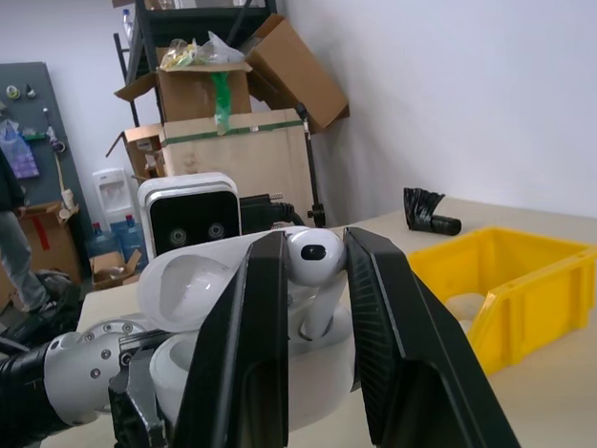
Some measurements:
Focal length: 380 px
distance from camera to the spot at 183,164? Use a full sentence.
The z-distance from the camera to the spot at 183,164 is 38.4 inches.
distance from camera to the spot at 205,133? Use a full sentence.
The z-distance from the camera to the spot at 205,133 is 38.9 inches.
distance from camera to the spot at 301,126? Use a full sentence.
The z-distance from the camera to the spot at 301,126 is 42.9 inches.
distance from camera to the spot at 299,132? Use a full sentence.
The z-distance from the camera to the spot at 299,132 is 42.8 inches.
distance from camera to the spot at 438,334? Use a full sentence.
The z-distance from the camera to the spot at 438,334 is 2.5 inches.
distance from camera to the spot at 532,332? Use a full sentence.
The z-distance from the camera to the spot at 532,332 is 12.8 inches.
